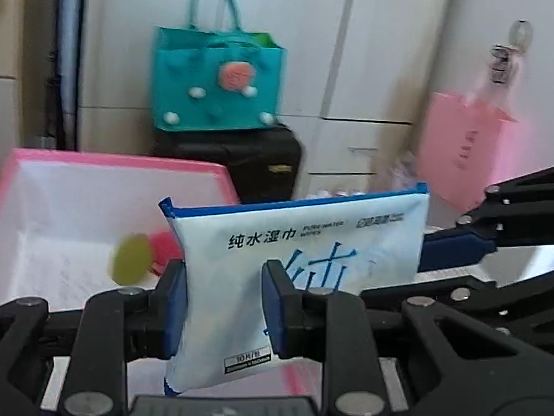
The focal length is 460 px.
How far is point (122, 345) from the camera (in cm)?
8.2
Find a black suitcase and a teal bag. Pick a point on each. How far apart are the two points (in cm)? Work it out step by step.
Black suitcase: at (261, 162), depth ≈ 108.3 cm
Teal bag: at (213, 81), depth ≈ 100.3 cm
Offset in the image plane ≈ 21.0 cm
Depth offset = 108.3 - 100.3 = 8.0 cm
Total distance = sqrt(offset in the image plane^2 + depth offset^2) = sqrt(21.0^2 + 8.0^2) = 22.5 cm
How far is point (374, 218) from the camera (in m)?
0.182
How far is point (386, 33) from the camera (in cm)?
124.8
